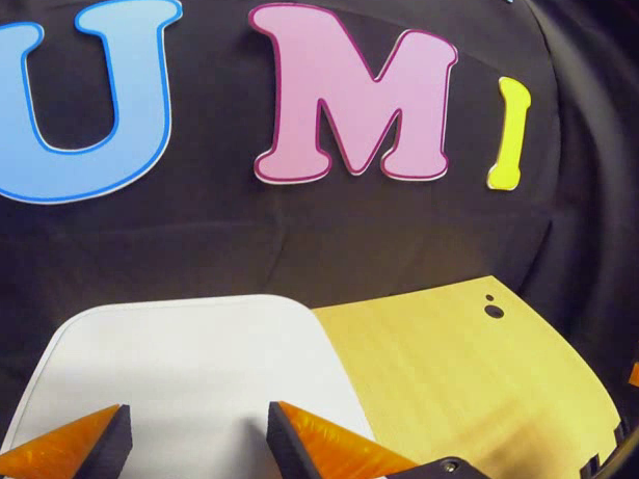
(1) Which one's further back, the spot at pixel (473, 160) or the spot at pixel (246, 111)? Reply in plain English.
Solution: Ranking the spot at pixel (473, 160) and the spot at pixel (246, 111) by depth, the farther comes out as the spot at pixel (473, 160).
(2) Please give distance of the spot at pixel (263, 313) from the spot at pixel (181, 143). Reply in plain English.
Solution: As the crow flies, the spot at pixel (263, 313) to the spot at pixel (181, 143) is 29.1 centimetres.
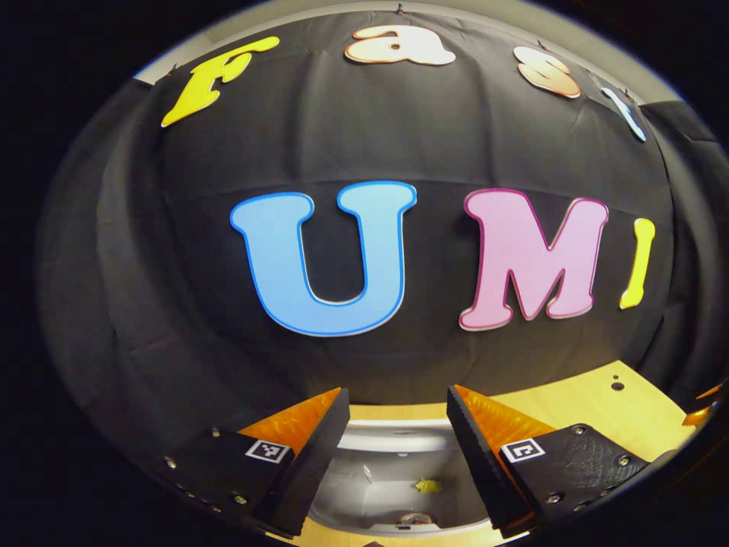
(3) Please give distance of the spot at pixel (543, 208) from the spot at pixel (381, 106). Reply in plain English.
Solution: As the crow flies, the spot at pixel (543, 208) to the spot at pixel (381, 106) is 38.7 centimetres.
